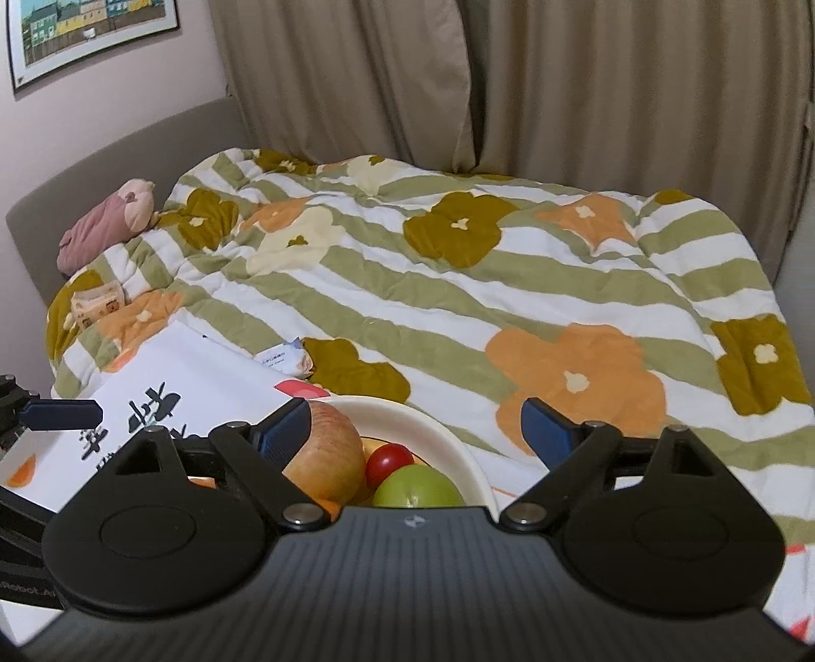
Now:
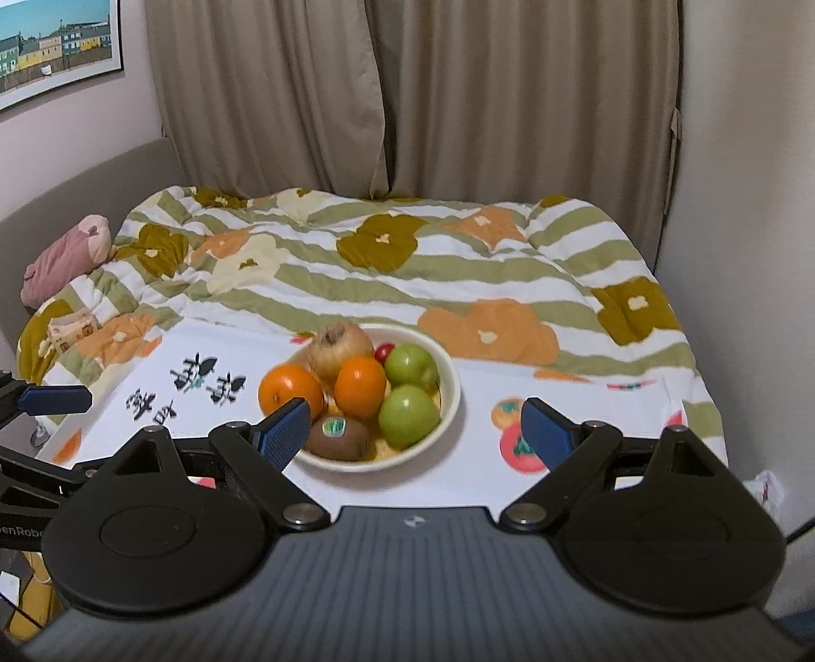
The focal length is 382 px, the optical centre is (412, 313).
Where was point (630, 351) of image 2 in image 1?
[750, 427]
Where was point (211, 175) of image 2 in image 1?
[279, 137]
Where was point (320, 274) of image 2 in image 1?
[376, 263]
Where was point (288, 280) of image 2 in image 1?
[336, 268]
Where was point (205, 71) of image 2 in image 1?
[268, 26]
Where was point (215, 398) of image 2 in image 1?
hidden
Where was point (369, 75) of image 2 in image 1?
[450, 26]
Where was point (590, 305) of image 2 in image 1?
[710, 348]
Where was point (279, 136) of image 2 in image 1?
[351, 95]
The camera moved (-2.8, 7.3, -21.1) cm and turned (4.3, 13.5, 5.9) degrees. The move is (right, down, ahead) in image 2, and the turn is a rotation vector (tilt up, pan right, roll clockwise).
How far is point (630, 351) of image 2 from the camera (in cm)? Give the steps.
Match in image 1: (750, 427)
Lens distortion: too large to triangulate
Depth ≈ 66.8 cm
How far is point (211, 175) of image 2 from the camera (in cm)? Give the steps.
Match in image 1: (279, 137)
Lens distortion: too large to triangulate
Depth ≈ 155.0 cm
